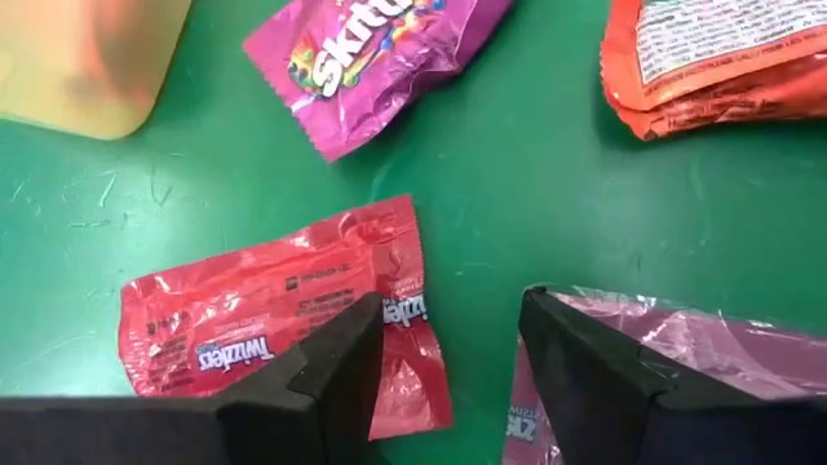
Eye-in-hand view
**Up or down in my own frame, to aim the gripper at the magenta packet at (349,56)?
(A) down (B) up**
B

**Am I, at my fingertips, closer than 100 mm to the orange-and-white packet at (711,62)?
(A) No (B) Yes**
B

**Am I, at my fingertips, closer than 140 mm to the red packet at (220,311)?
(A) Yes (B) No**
A

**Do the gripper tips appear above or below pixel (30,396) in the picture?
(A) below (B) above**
B

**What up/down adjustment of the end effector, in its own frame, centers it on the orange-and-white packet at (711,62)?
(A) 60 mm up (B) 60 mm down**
A

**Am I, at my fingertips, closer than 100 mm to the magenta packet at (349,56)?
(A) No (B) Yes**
B

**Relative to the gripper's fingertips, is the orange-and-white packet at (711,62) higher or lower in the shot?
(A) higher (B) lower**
A

